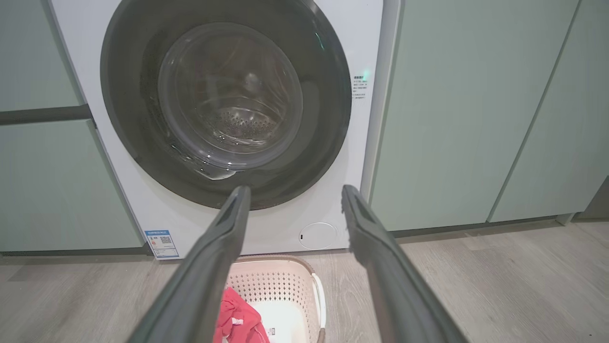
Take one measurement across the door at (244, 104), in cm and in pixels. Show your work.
Physical span ≈ 47.6 cm
Edges: (105, 104), (350, 104)
Span in the image = 350 − 105 = 245 px
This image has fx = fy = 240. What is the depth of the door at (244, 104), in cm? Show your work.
Distance = focal length × physical span ÷ span in the image = 240 × 47.6 ÷ 245 = 46.6 cm
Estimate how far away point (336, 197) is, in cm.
62.8
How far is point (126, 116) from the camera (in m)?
0.46
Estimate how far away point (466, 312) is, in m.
0.57
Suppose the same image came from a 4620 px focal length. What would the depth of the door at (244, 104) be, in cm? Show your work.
Distance = focal length × physical span ÷ span in the image = 4620 × 47.6 ÷ 245 = 897.6 cm
